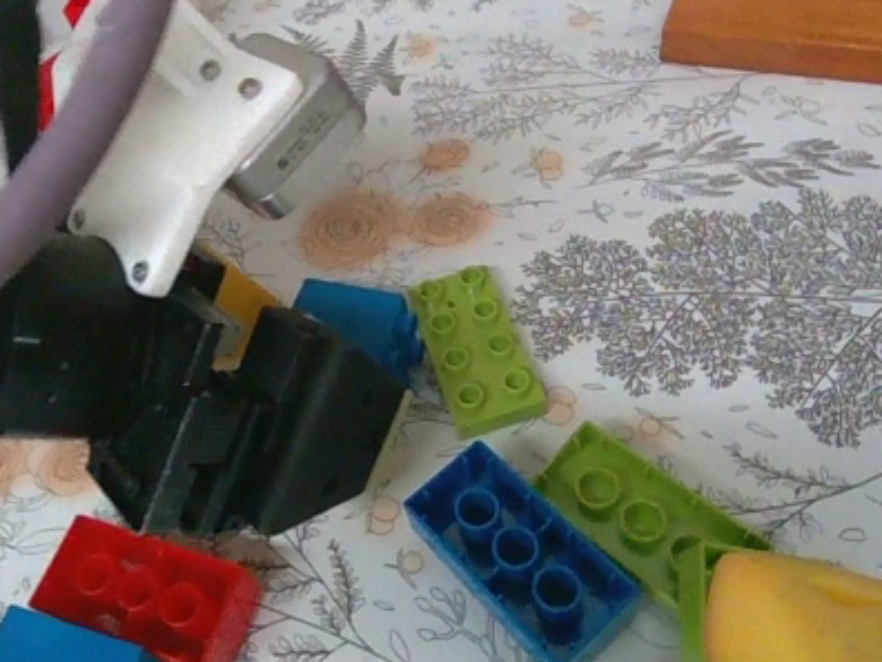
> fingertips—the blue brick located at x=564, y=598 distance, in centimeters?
17.1
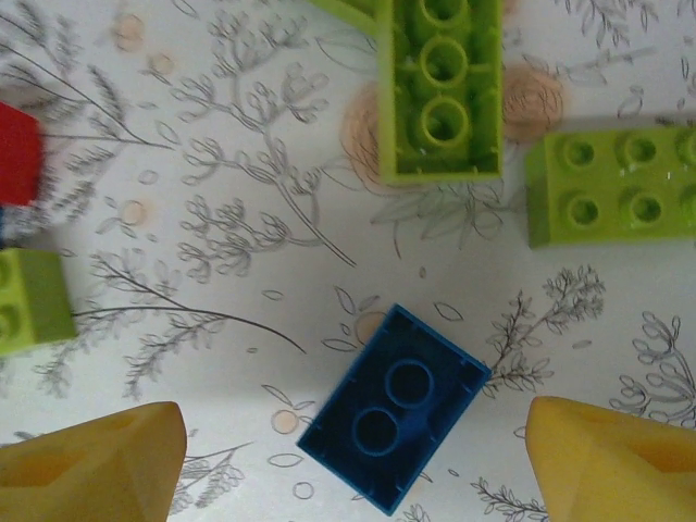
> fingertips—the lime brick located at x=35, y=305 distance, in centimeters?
11.2
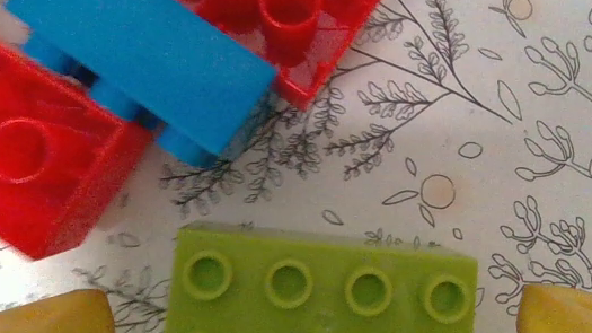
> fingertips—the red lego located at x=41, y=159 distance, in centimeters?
6.5
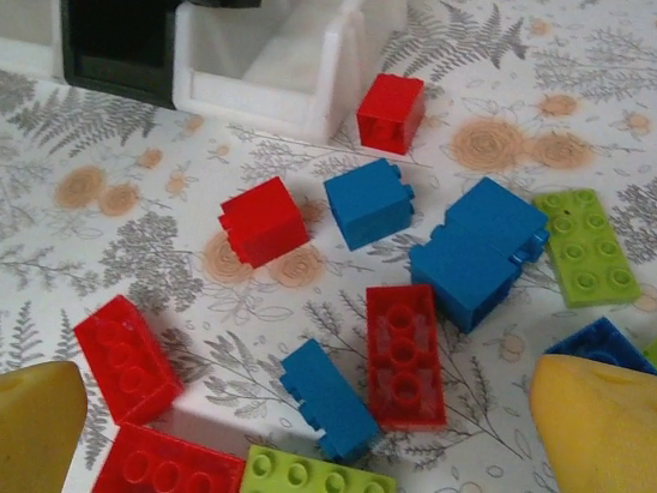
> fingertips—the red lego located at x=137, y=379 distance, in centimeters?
17.3
